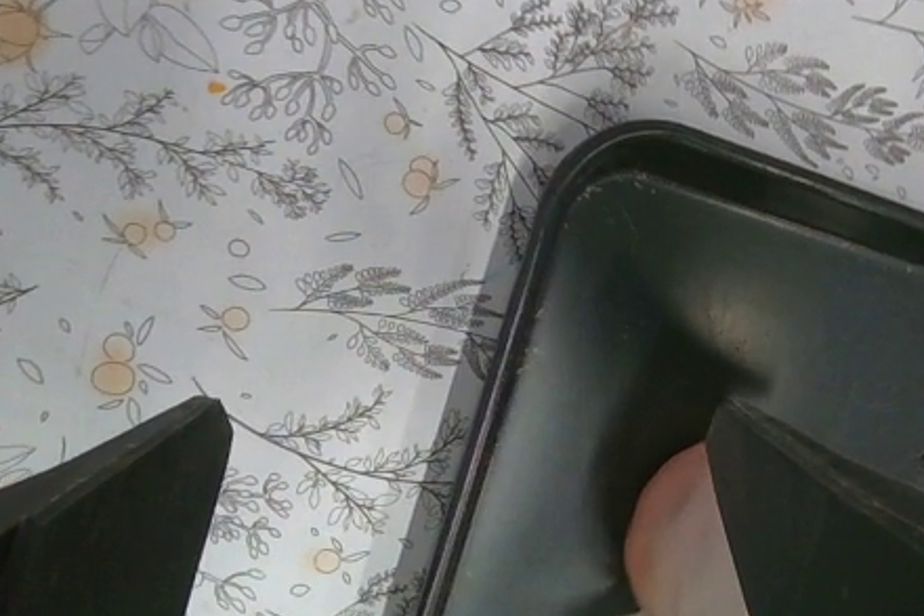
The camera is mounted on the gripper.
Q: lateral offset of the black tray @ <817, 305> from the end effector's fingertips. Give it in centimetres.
Close to 12.9 centimetres right.
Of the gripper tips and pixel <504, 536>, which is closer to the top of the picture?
The gripper tips are closer to the top edge than pixel <504, 536>.
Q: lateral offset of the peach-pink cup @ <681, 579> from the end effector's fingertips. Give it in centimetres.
Close to 6.4 centimetres right.
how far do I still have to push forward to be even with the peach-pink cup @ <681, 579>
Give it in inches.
Looks like 0.7 inches.
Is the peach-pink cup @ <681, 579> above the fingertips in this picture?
No.
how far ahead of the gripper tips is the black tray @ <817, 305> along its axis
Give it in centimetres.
11.7 centimetres from the fingertips.
